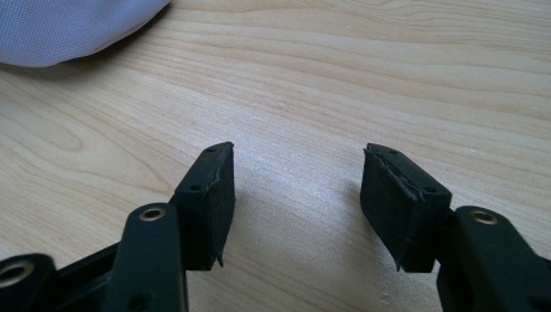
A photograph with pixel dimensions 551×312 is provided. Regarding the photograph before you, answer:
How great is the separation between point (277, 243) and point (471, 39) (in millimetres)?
149

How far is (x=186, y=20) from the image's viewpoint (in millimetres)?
166

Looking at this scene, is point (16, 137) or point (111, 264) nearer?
point (111, 264)

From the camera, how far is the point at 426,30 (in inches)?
6.11

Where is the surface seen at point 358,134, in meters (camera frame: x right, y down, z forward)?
(0.036, -0.009, 0.123)

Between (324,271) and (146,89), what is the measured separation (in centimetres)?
11.7

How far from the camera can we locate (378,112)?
0.128 metres

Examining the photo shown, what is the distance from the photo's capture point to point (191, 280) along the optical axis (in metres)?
0.096

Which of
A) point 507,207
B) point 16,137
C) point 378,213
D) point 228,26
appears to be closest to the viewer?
point 378,213

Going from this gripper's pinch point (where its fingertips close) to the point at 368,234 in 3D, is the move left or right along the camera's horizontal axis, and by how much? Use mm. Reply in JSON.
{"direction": "right", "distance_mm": 25}

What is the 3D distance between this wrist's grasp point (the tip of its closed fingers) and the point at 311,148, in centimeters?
1.4

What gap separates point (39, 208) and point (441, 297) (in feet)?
0.459

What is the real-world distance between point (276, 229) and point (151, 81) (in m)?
0.098

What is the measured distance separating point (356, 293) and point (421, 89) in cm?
9.8

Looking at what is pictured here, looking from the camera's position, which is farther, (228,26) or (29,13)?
(228,26)

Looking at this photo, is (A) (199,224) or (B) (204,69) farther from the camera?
(B) (204,69)

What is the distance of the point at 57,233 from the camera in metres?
0.105

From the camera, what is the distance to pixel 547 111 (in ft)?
0.413

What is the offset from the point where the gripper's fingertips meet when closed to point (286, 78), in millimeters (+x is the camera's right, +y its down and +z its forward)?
(-3, -45, 28)

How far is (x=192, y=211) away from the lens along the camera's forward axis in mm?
66

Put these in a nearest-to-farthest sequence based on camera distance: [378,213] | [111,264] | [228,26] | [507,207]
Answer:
[111,264], [378,213], [507,207], [228,26]

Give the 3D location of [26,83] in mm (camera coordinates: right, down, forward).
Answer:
(-128, -37, 144)

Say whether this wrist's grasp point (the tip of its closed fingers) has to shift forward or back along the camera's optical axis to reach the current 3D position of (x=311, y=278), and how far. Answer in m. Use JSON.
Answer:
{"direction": "back", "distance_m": 0.018}

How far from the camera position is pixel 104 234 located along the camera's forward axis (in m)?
0.104

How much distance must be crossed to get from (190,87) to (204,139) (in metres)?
0.032

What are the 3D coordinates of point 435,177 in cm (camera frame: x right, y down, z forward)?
(6.4, 0.9, 11.2)

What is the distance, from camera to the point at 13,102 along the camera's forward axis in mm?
138
